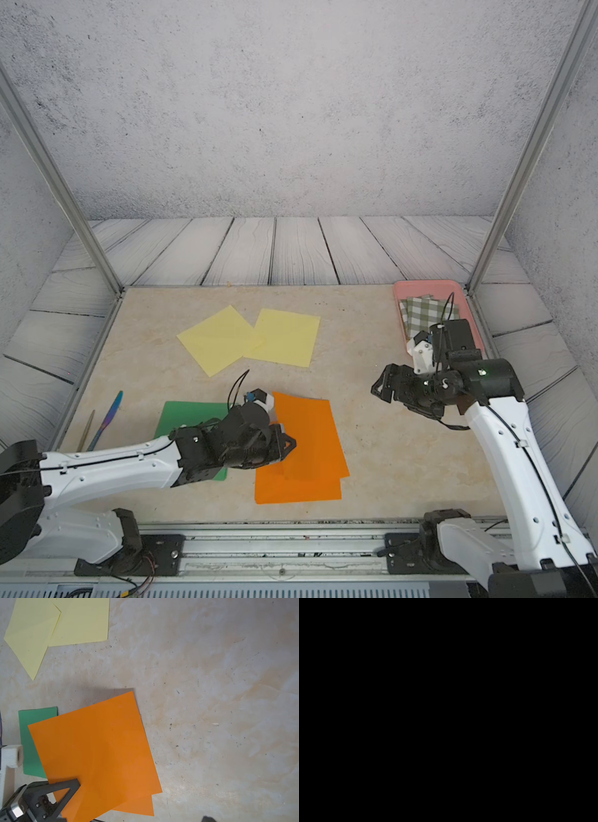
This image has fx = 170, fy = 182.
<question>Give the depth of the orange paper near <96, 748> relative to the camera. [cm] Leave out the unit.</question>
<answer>28.2</answer>
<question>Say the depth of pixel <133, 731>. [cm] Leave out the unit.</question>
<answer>31.3</answer>
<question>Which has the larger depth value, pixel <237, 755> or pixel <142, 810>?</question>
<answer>pixel <142, 810></answer>
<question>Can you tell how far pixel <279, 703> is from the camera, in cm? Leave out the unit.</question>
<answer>24.1</answer>
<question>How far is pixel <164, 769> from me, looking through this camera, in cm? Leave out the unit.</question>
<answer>30.8</answer>
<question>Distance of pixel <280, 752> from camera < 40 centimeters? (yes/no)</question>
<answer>Yes.</answer>
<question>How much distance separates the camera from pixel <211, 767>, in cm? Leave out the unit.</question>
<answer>27.5</answer>
